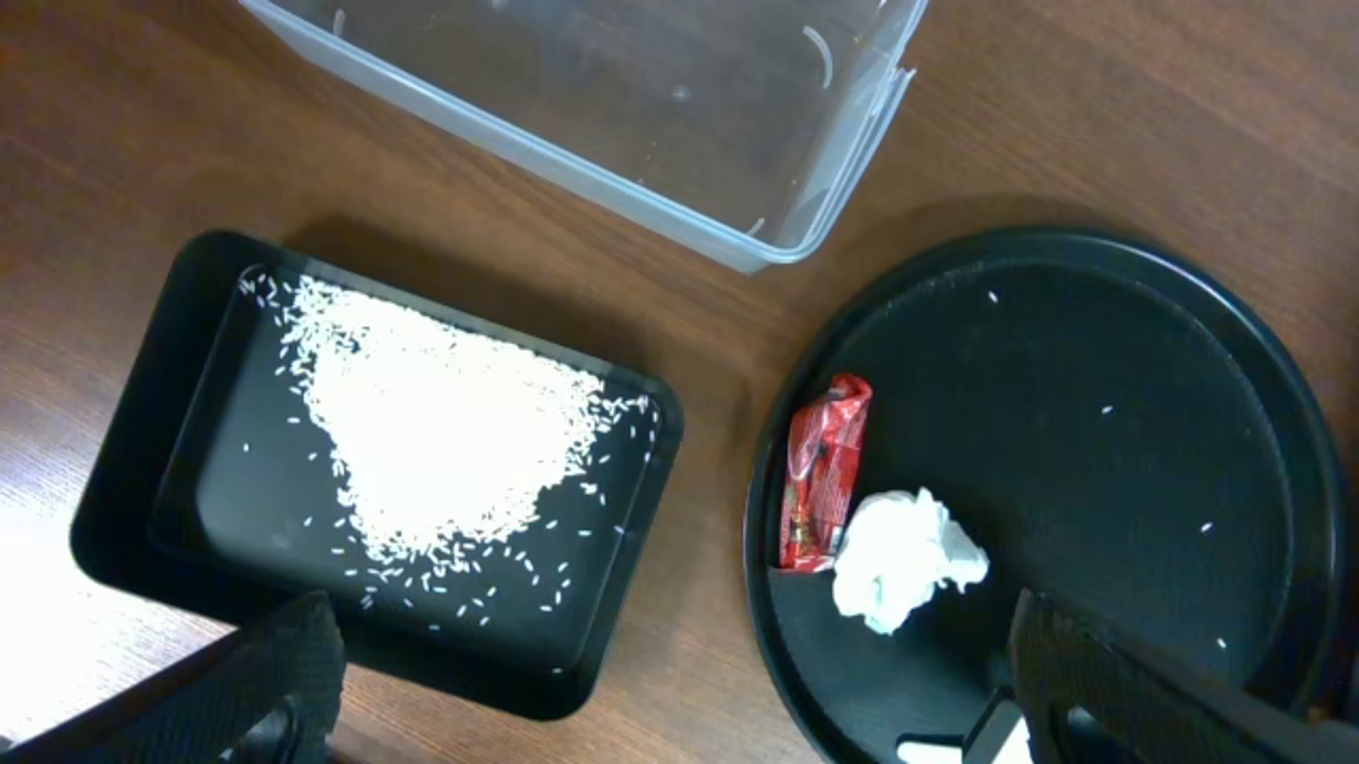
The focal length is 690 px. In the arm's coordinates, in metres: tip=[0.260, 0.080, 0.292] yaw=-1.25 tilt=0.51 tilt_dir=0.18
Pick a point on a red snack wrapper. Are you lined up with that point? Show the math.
Red snack wrapper: pixel (829, 423)
Spot straight below the gripper: (639, 470)
Offset right in the image ≈ 0.104 m
Offset up in the image ≈ 0.028 m
Image right, in the arm's axes = (cos(yaw), sin(yaw)) = (cos(-1.25), sin(-1.25)) = (0.315, -0.949)
Image up, in the arm's axes = (-sin(yaw), cos(yaw)) = (0.949, 0.315)
Move = offset right × image right + offset up × image up = 0.104 × (0.315, -0.949) + 0.028 × (0.949, 0.315) = (0.059, -0.090) m
New position = tip + move = (0.260, 0.080) + (0.059, -0.090) = (0.319, -0.010) m
Length of the move = √(0.059² + (-0.090)²) = 0.108 m
Lined up (within 0.02 m)? 0.108 ≥ 0.02, so no
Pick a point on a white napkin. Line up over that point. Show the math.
White napkin: pixel (907, 552)
Spot straight below the gripper: (639, 470)
Offset right in the image ≈ 0.145 m
Offset up in the image ≈ -0.043 m
Image right, in the arm's axes = (cos(yaw), sin(yaw)) = (cos(-1.25), sin(-1.25)) = (0.315, -0.949)
Image up, in the arm's axes = (-sin(yaw), cos(yaw)) = (0.949, 0.315)
Move = offset right × image right + offset up × image up = 0.145 × (0.315, -0.949) + (-0.043) × (0.949, 0.315) = (0.005, -0.151) m
New position = tip + move = (0.260, 0.080) + (0.005, -0.151) = (0.265, -0.071) m
Length of the move = √(0.005² + (-0.151)²) = 0.151 m
Lined up already (within 0.02 m)? 0.151 ≥ 0.02, so no
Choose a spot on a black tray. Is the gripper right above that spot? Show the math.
Black tray: pixel (192, 537)
Spot straight below the gripper: (639, 470)
Offset right in the image ≈ -0.243 m
Offset up in the image ≈ -0.037 m
Image right, in the arm's axes = (cos(yaw), sin(yaw)) = (cos(-1.25), sin(-1.25)) = (0.315, -0.949)
Image up, in the arm's axes = (-sin(yaw), cos(yaw)) = (0.949, 0.315)
Move = offset right × image right + offset up × image up = -0.243 × (0.315, -0.949) + (-0.037) × (0.949, 0.315) = (-0.112, 0.219) m
New position = tip + move = (0.260, 0.080) + (-0.112, 0.219) = (0.148, 0.299) m
Length of the move = √((-0.112)² + 0.219²) = 0.246 m
Lined up (within 0.02 m)? 0.246 ≥ 0.02, so no
